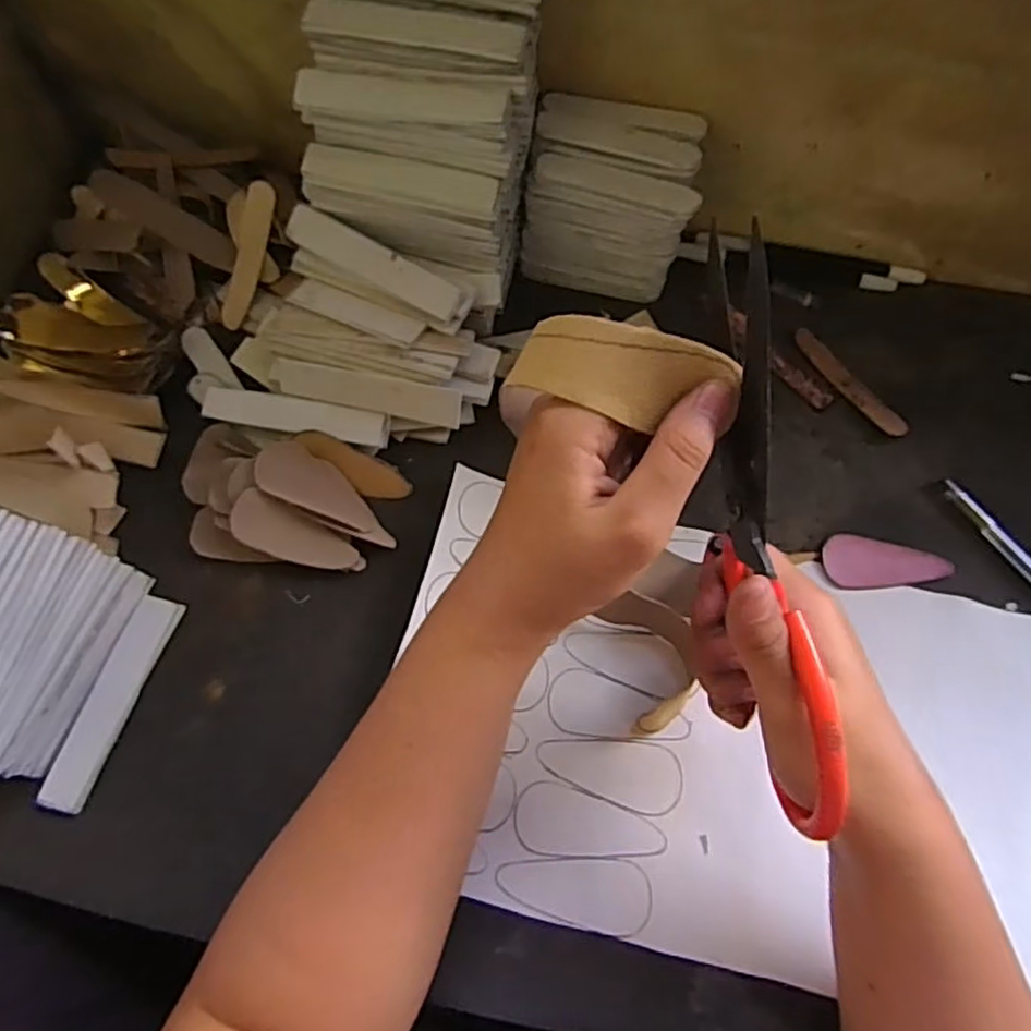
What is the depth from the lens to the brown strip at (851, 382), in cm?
44.3
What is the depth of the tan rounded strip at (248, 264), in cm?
43.2
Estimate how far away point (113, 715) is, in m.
0.364
